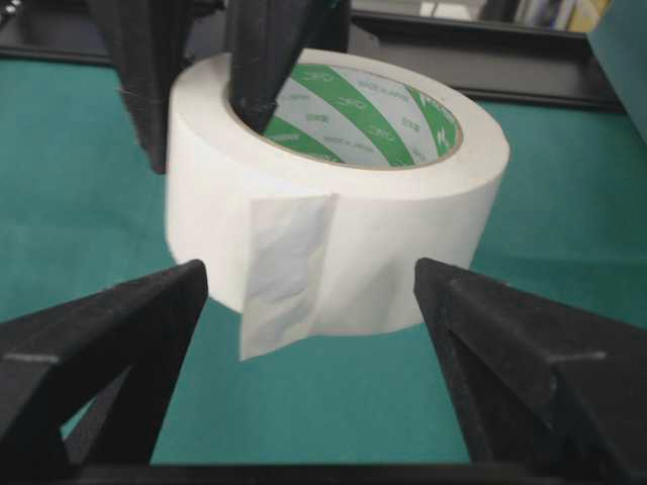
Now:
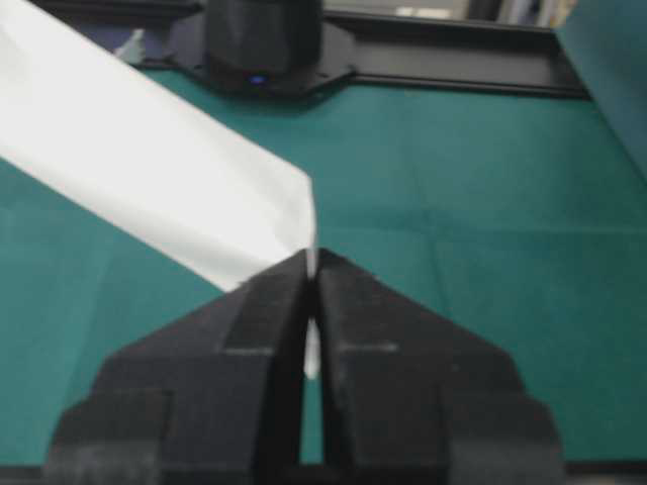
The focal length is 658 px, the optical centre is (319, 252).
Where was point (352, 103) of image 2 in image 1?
hidden
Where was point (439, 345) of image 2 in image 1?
on the gripper
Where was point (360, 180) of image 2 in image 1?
hidden
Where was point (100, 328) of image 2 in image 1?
hidden
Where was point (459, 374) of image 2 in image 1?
on the gripper
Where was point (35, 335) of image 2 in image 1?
hidden
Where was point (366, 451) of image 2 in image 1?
on the gripper
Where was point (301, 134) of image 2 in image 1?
hidden
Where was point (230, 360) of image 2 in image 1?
on the gripper
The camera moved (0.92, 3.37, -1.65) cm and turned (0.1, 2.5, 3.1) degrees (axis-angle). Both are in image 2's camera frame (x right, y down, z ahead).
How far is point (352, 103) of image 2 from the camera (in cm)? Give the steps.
Match in image 1: hidden, so can't triangulate
Depth ≈ 49.4 cm
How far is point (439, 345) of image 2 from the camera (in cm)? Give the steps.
Match in image 1: it moves with the camera, so can't triangulate
Depth ≈ 8.9 cm
